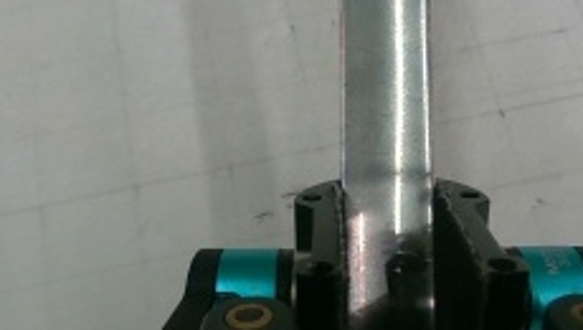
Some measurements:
When you look at this picture and think about how far things are from the camera, which would you say is nearer, the shank near 389,219 or point 482,36?
Answer: The shank near 389,219.
When you look at this picture and think about how far things are from the camera, which would you say is nearer, point 264,41 or point 500,199?
Answer: Point 500,199.
So how far away from us is point 77,211 in this picture in centimeters?
Answer: 13.9 cm.
The shank near 389,219 to point 500,199, how far in centimeters?
Answer: 5.5 cm.
please estimate depth for point 19,74
Give it in centimeters.
Answer: 15.5 cm.
Work out how far point 533,54 is from the camera's viewpoint. Give it in centimeters.
Answer: 14.3 cm.
